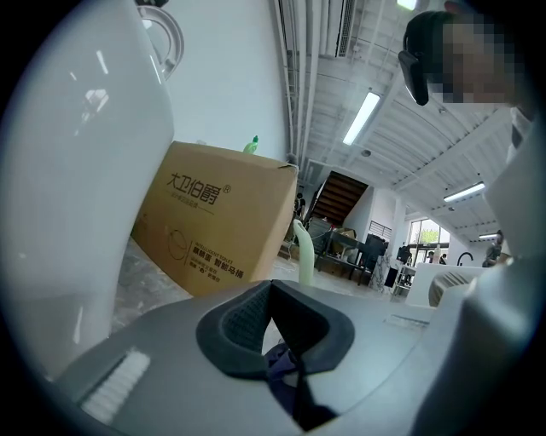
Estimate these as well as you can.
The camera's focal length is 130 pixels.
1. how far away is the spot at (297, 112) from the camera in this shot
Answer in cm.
198.9 centimetres
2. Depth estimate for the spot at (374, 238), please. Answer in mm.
2803 millimetres
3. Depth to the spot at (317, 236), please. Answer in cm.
296.7 centimetres
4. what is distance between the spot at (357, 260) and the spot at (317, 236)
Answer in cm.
119.1 centimetres
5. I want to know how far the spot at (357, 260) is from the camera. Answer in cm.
273.0 centimetres
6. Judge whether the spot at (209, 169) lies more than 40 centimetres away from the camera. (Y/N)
Y
